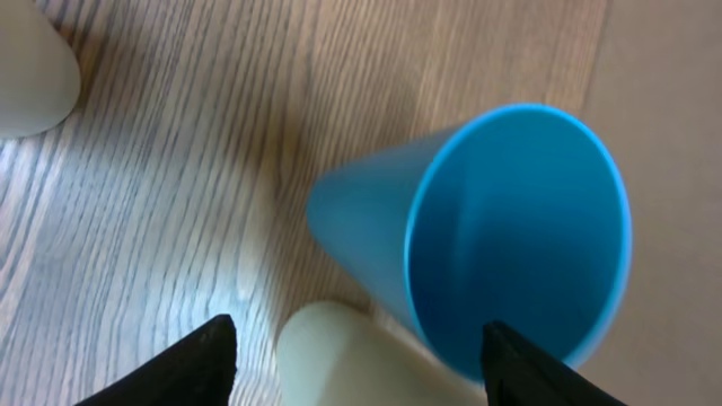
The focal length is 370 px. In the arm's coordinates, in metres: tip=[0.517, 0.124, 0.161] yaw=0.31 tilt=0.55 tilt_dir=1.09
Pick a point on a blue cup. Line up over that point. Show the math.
Blue cup: pixel (472, 221)
Spot straight below the gripper: (261, 235)
Error right in the image ~ 0.094 m
Error up in the image ~ 0.017 m
Image right, in the arm's axes = (cos(yaw), sin(yaw)) = (cos(0.31), sin(0.31)) = (0.952, 0.305)
Image up, in the arm's axes = (-sin(yaw), cos(yaw)) = (-0.305, 0.952)
Move = error right * image right + error up * image up = 0.094 * (0.952, 0.305) + 0.017 * (-0.305, 0.952) = (0.084, 0.045) m
New position = tip + move = (0.517, 0.124) + (0.084, 0.045) = (0.601, 0.169) m
Distance to move = sqrt(0.084**2 + 0.045**2) = 0.095 m
Lined up before moving (within 0.02 m)? 0.095 >= 0.02, so no
